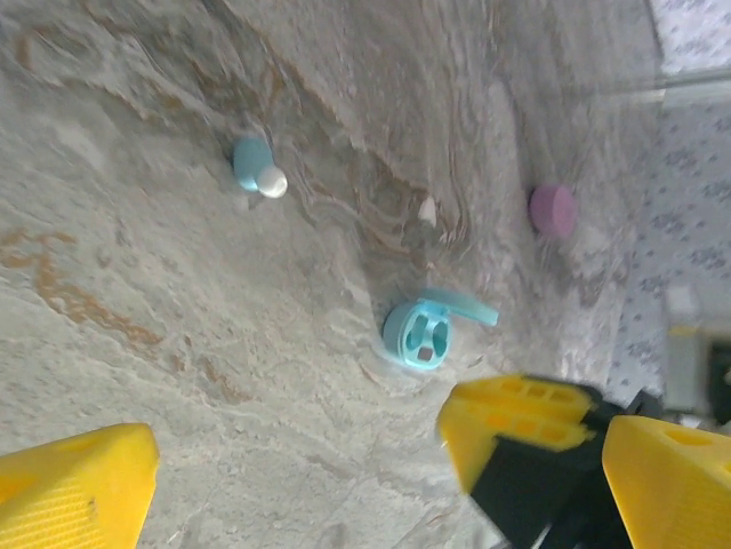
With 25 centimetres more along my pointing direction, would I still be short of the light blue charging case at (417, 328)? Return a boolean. false
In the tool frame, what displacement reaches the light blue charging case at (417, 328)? right: 2.5 centimetres, down: 7.8 centimetres, forward: 16.9 centimetres
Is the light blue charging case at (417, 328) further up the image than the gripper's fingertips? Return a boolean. true
